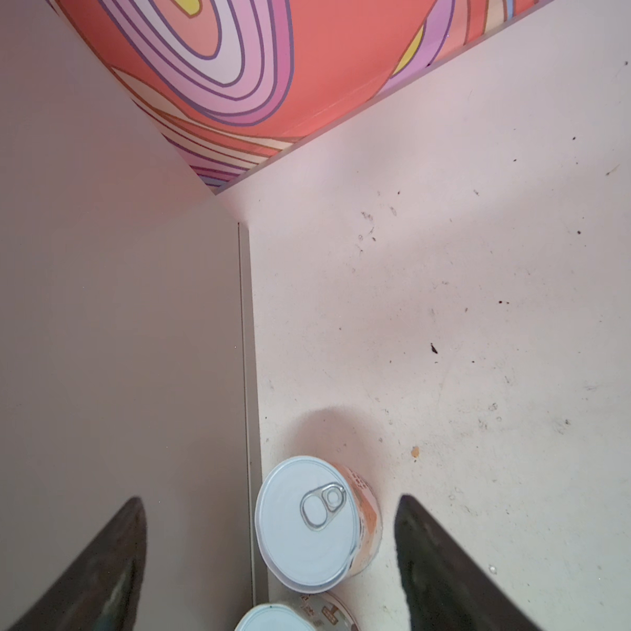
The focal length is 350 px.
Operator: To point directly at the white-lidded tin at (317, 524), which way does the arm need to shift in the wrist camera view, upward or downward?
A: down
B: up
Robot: A: down
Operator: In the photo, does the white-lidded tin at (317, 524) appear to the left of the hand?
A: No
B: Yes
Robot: A: No
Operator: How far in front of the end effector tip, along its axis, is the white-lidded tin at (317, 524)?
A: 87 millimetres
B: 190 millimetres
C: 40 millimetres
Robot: A: 87 millimetres
